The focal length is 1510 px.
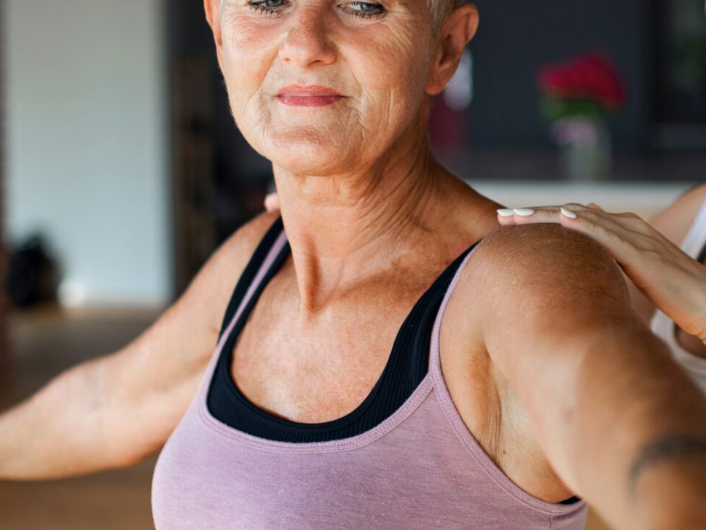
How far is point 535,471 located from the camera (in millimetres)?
1143

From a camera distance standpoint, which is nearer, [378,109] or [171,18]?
[378,109]

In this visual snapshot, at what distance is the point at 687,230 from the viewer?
1.71 metres

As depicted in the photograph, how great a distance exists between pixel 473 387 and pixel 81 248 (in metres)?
7.85

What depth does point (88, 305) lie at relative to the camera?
8824 millimetres

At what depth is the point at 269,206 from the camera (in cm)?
148

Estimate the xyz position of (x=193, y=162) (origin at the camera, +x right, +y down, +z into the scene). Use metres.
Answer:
(-0.77, -0.50, 7.50)

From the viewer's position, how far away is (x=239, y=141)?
30.3 feet

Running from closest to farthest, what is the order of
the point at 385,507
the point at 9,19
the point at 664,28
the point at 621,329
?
1. the point at 621,329
2. the point at 385,507
3. the point at 664,28
4. the point at 9,19

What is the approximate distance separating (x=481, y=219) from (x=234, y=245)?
33 centimetres

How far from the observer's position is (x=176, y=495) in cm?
130

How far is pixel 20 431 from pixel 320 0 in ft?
2.19

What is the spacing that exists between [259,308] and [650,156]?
202 inches

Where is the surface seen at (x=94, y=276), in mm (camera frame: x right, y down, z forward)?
(-1450, 61, 8830)

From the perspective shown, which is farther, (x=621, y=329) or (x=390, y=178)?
(x=390, y=178)

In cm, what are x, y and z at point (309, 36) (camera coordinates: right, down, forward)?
(-3, -18, 118)

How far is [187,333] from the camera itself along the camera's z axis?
60.0 inches

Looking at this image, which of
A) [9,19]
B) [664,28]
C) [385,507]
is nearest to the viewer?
[385,507]

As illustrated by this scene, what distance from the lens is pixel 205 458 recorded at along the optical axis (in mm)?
1283

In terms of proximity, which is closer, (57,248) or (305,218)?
(305,218)

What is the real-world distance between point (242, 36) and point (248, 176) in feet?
24.6

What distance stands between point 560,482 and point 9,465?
72cm

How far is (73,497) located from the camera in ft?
16.8
